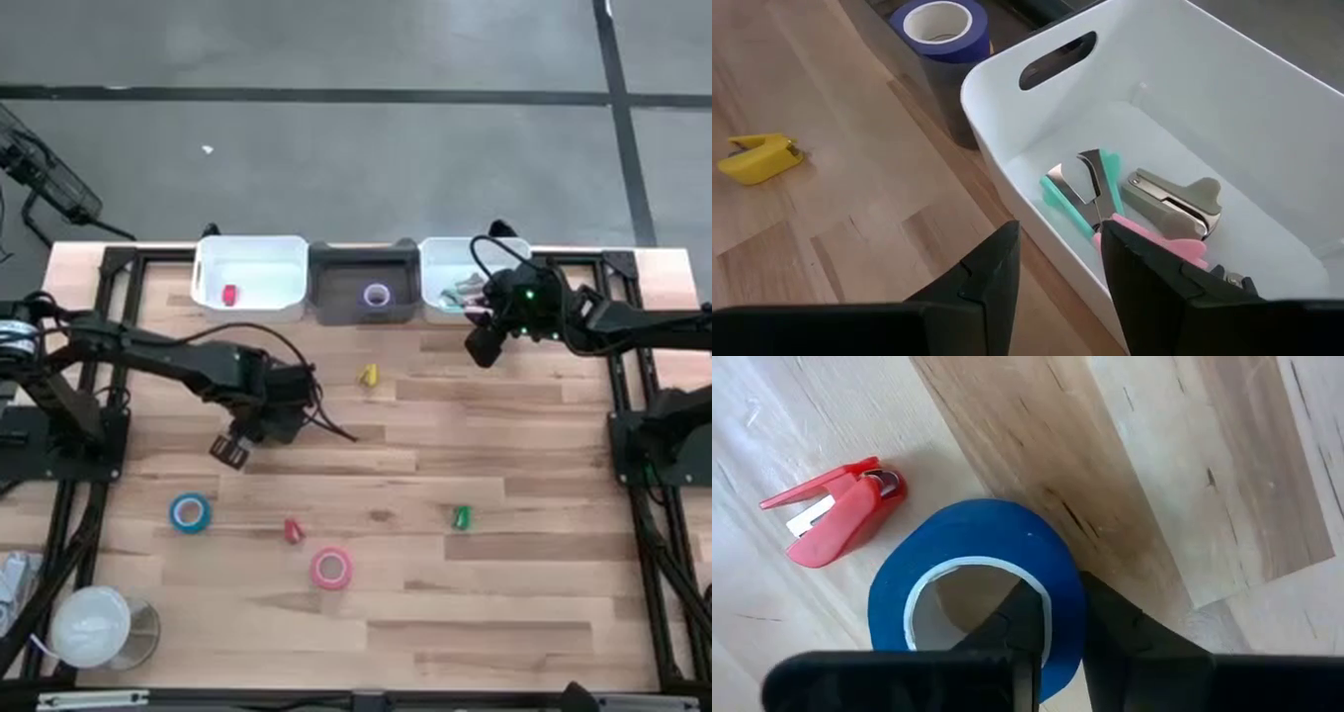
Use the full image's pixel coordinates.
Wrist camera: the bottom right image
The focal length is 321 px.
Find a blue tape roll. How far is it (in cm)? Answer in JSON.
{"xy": [978, 583], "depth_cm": 10.8}
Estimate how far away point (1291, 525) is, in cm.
9.3
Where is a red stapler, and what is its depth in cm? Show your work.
Location: (836, 518)
Edge pixels: (793, 534), (903, 478)
Size in the image = √((903 − 793)² + (534 − 478)²) = 123 px
Actual size ≈ 3.5 cm
Distance from the camera = focal length × actual size / size in the image = 321 × 3.5 / 123 = 9.1 cm
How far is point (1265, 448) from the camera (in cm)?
8.7
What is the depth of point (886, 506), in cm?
9.2
